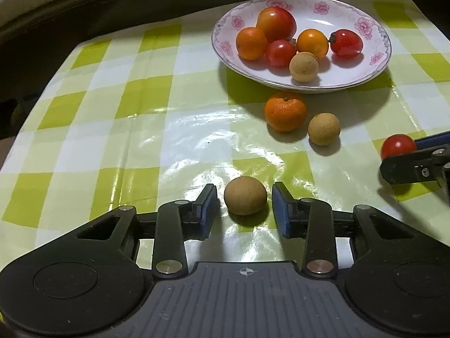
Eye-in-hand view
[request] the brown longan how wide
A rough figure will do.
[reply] Probably around 26 millimeters.
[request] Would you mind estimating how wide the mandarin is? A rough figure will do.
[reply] Close to 33 millimeters.
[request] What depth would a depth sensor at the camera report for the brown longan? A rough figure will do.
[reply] Depth: 150 millimeters.
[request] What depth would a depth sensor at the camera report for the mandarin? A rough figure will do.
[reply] About 187 millimeters from the camera.
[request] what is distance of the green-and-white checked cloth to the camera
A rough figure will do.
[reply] Around 221 millimeters.
